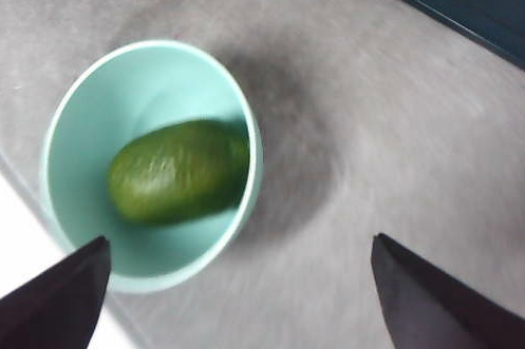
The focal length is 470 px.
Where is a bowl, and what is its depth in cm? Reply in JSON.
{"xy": [80, 122], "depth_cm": 26.3}
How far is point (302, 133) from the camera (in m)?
0.263
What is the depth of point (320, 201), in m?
0.253
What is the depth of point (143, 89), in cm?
27.2
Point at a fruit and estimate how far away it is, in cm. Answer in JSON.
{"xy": [180, 172], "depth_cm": 23.2}
